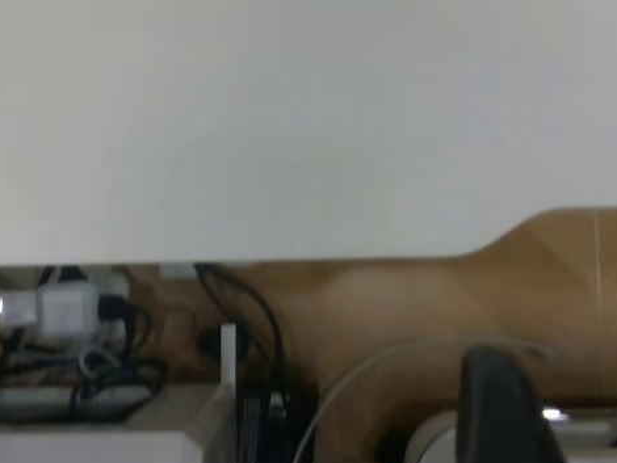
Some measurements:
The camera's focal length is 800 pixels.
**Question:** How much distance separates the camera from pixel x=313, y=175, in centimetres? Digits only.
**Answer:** 43.6

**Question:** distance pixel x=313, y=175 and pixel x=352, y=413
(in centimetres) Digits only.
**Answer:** 87.5

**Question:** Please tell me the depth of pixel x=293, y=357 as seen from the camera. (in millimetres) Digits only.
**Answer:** 1249

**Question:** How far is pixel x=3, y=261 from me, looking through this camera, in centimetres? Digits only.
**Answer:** 43.3

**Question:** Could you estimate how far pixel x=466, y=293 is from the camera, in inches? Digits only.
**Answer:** 49.4

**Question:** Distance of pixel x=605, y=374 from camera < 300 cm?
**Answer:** Yes.

